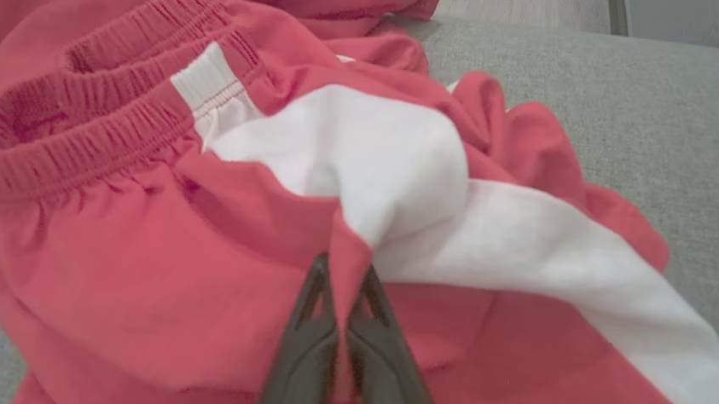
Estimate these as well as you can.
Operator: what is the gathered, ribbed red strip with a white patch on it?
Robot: an elastic waistband
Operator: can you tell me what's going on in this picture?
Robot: a gripper is pinching a fold of red and white clothing that's lying on a grey fabric surface.
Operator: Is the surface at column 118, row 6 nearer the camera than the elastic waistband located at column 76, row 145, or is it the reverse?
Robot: The elastic waistband located at column 76, row 145.
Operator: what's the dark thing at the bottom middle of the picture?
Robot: the gripper's jaws
